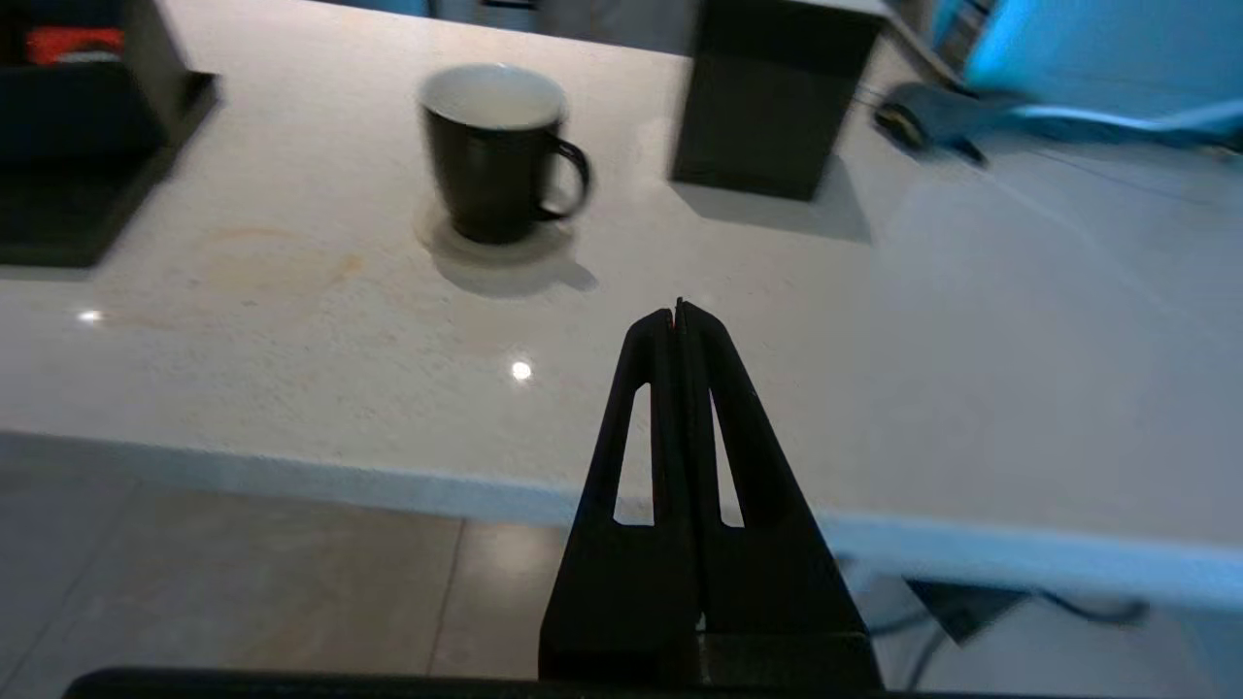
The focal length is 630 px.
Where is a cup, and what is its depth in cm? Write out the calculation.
Location: (497, 156)
Endpoints: (474, 63), (533, 231)
Size in the image = sqrt((533 - 474)^2 + (231 - 63)^2) = 178 px
Real size ≈ 10.5 cm
Distance = focal length * real size / size in the image = 630 * 10.5 / 178 = 37.2 cm
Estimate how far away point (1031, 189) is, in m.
0.558
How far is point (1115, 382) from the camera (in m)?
0.388
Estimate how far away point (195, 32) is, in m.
0.562
